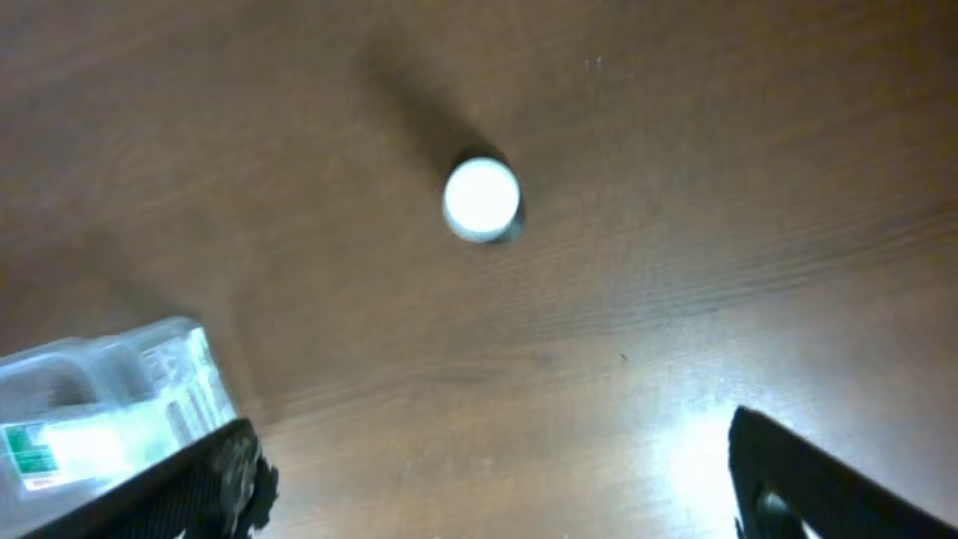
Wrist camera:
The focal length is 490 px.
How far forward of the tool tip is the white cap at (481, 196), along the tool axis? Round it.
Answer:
0.12 metres
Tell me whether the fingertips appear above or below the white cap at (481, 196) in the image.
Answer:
below
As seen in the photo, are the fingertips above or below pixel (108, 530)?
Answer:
above
